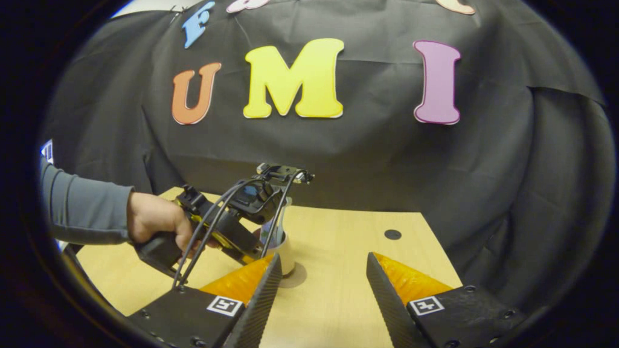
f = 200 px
Prompt: Depth reading at the coaster at (x=295, y=277)? A rough figure will do.
Response: The camera depth at the coaster at (x=295, y=277) is 371mm.

Prompt: distance between the coaster at (x=295, y=277) and the point at (x=352, y=233)? A rough figure will do.
Response: As the crow flies, the coaster at (x=295, y=277) to the point at (x=352, y=233) is 236mm.

Prompt: What's the camera depth reading for the point at (x=329, y=292)? A rough figure will do.
Response: Looking through the camera, the point at (x=329, y=292) is about 325mm away.

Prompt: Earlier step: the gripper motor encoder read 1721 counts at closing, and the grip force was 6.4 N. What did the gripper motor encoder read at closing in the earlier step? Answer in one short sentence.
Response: The gripper motor encoder read 1721 counts.

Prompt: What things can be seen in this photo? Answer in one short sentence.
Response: There is a wooden table, a cup, a dark disc, a person's hand holding a black device with cables, two gripper fingers, and letters on a cloth backdrop.

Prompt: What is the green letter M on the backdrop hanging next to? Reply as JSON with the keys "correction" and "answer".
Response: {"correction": "The letter M is yellow, not green.", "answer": "It hangs between the letters U and I."}

Prompt: I'd like the distance from the camera to the point at (x=413, y=264). A rough figure will do.
Response: The point at (x=413, y=264) is at a depth of 374mm.

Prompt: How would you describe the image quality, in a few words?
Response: Wide fisheye view with dark corners, fairly clear.

